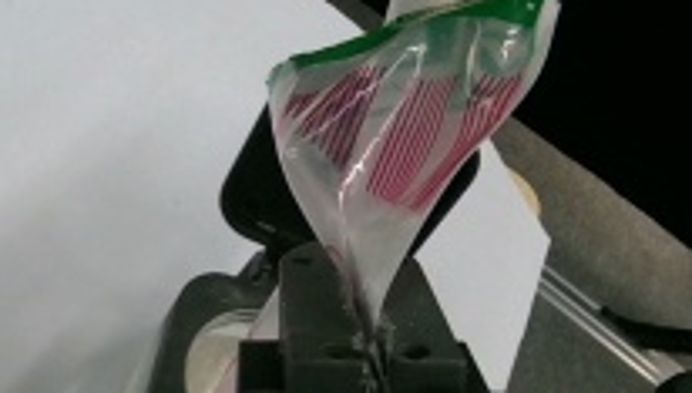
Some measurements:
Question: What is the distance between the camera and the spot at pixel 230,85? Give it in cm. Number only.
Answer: 43.7

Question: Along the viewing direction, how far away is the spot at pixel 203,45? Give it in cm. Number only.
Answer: 44.7

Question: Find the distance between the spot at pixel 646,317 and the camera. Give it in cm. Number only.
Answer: 152.5

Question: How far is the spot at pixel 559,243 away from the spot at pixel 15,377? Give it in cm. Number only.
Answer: 136.1

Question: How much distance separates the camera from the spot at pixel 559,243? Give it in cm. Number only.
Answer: 152.0

